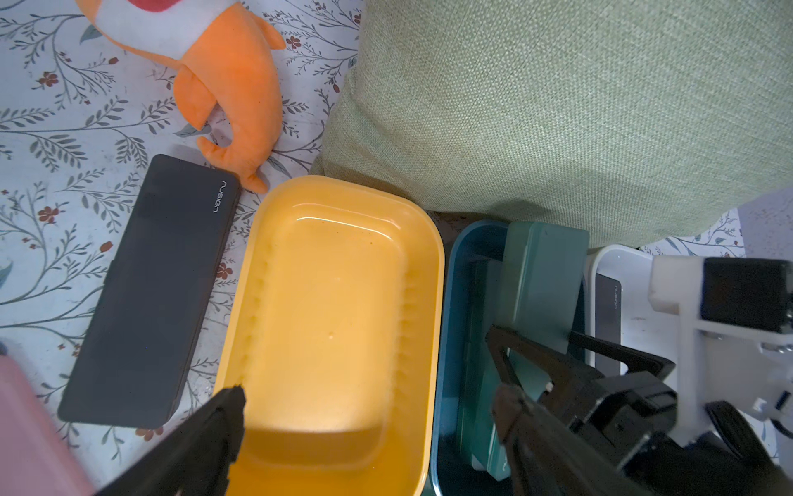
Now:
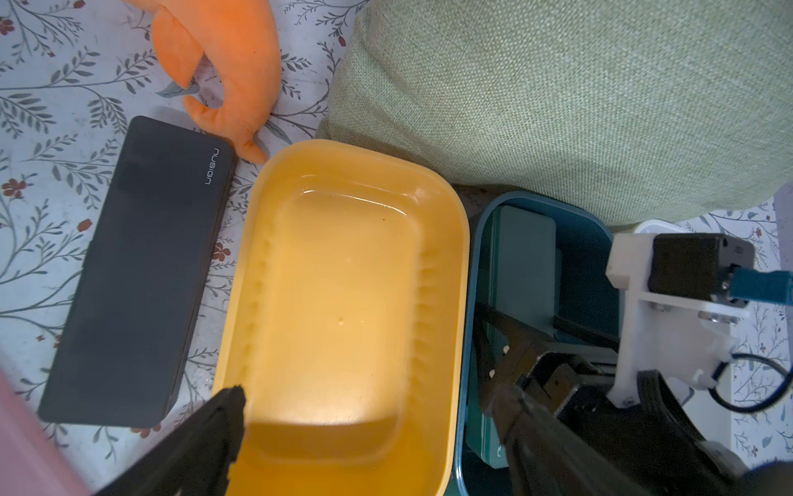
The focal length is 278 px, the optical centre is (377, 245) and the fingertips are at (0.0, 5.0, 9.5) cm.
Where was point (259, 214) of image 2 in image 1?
[259, 238]
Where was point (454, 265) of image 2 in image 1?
[432, 284]
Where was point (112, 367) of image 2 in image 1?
[124, 373]
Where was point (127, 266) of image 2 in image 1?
[142, 282]
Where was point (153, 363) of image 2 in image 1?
[160, 370]
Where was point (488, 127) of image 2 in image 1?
[455, 167]
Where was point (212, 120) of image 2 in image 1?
[221, 157]
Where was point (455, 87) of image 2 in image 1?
[425, 135]
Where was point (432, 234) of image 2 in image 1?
[414, 256]
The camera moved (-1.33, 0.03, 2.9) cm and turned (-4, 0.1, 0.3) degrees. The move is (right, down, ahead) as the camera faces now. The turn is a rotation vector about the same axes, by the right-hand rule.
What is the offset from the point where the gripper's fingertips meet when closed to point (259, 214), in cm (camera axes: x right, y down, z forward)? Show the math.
Match in image 1: (259, 238)
Lens distortion: small
Without the rotation = (259, 238) rotated by (4, -0.1, -0.3) degrees = (258, 219)
Parallax in y = 219 - 214 = 5 px, too small to triangulate
Depth by eye ≈ 19.3 cm
Right of the camera ≈ -8.2 cm
Down from the camera ≈ -2.0 cm
From the fingertips = (right, down, depth) - fingertips = (-8.2, -2.0, 19.3) - (0.0, 5.0, 9.5) = (-8.2, -7.0, 9.8) cm
Between the fingers? no
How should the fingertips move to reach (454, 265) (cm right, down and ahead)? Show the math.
Match in image 1: (432, 284)
Lens distortion: small
Without the rotation = (432, 284) rotated by (4, -0.1, -0.3) degrees = (431, 264)
Parallax in x = 431 - 454 = -23 px
Pixels from centre = 431 - 377 = 54 px
Depth = (focal length * move right - pixels from centre * move ahead) / parallax = (278 * (-1.33) - 54 * 2.9) / (-23) = (-369.74 - 156.6) / (-23) = -526.34 / (-23) = 22.9 cm
Right of the camera ≈ 6.4 cm
Down from the camera ≈ 1.5 cm
From the fingertips = (right, down, depth) - fingertips = (6.4, 1.5, 22.9) - (0.0, 5.0, 9.5) = (6.4, -3.5, 13.4) cm
Between the fingers? no
